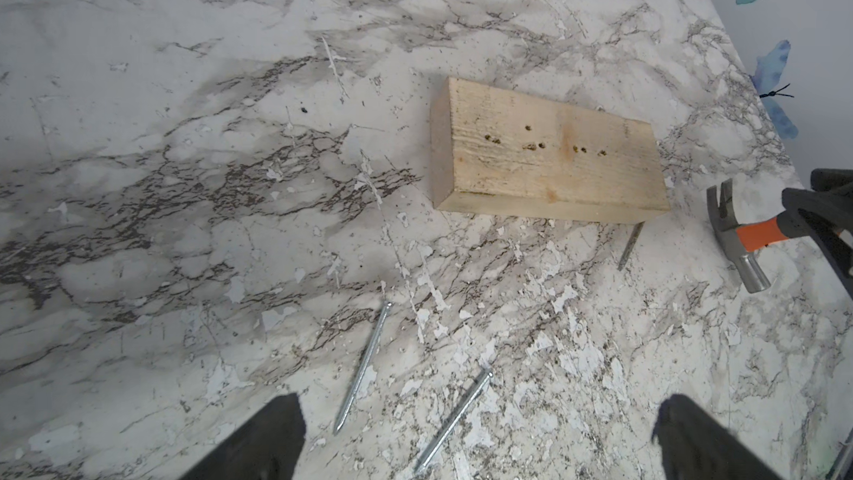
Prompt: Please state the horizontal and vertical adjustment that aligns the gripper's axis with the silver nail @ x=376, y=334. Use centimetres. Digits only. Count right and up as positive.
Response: (-5.8, -7.5)

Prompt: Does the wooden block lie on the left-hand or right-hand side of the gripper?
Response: right

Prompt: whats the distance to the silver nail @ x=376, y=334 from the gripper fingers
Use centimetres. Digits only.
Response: 13.6

